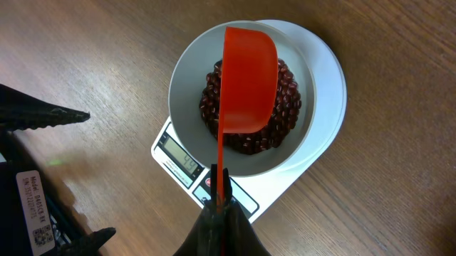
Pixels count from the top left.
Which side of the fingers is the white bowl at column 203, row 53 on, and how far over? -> 0.021 m left
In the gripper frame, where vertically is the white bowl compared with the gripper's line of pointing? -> 0.046 m up
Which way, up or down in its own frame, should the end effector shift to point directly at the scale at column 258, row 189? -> Down
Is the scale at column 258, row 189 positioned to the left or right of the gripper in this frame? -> Right
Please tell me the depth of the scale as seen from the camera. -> 0.244 m
